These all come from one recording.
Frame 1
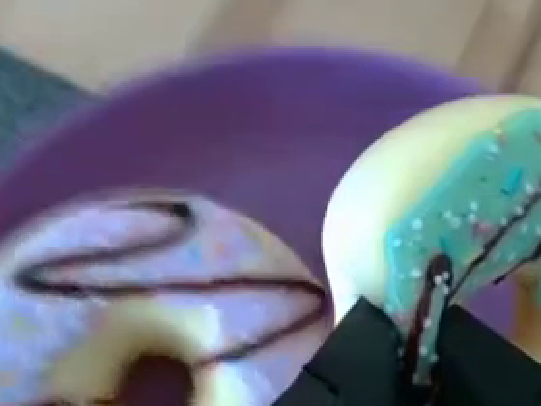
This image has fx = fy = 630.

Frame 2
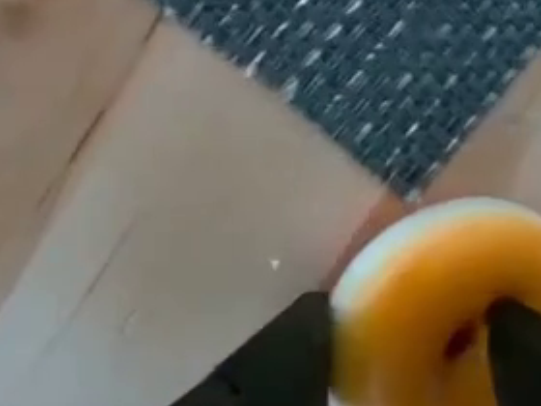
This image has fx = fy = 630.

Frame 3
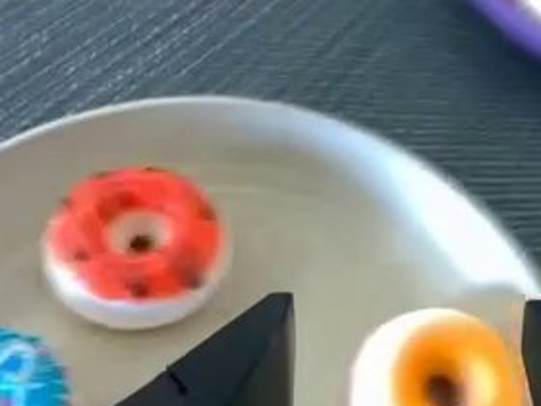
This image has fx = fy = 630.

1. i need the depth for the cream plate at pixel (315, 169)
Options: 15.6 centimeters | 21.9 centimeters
21.9 centimeters
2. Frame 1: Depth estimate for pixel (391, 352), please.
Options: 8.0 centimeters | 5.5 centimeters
8.0 centimeters
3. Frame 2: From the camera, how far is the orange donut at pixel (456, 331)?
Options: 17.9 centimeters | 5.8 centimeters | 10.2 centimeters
10.2 centimeters
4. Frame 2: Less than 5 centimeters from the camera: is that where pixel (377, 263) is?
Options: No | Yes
No
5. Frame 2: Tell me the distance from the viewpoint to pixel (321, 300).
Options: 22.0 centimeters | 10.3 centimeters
10.3 centimeters
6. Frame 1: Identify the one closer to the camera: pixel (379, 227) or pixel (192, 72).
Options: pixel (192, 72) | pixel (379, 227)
pixel (379, 227)
